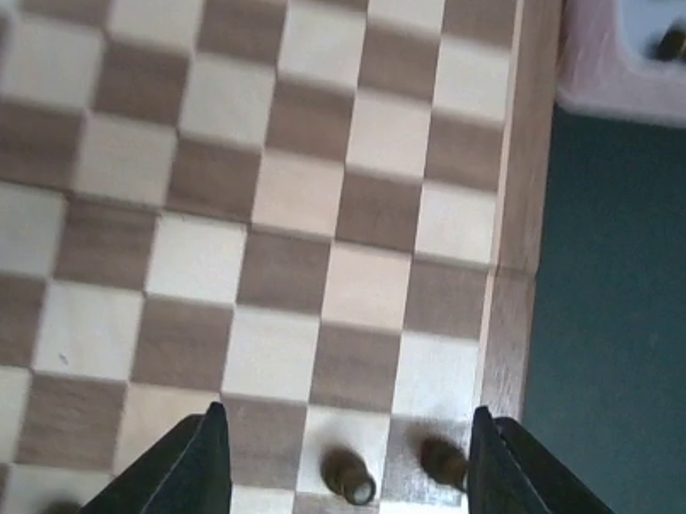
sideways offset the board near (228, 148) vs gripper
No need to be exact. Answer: 2 inches to the left.
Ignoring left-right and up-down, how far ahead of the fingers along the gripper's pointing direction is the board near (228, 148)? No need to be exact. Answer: Roughly 6 inches.
